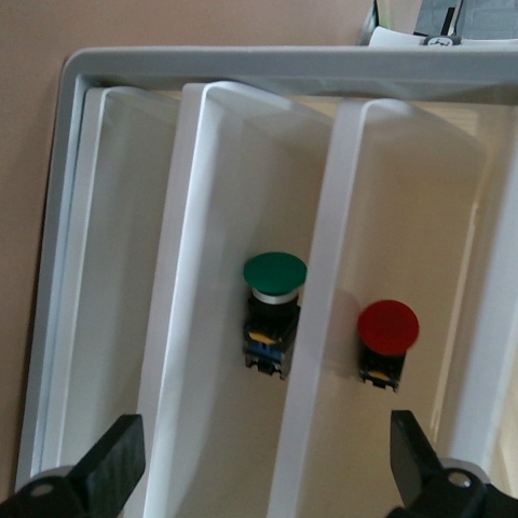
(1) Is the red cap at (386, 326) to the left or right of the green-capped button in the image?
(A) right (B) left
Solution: (A) right
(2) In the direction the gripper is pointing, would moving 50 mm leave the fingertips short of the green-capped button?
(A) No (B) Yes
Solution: (B) Yes
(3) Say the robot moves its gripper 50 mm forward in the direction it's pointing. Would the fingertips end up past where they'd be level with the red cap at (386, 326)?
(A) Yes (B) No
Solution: (B) No
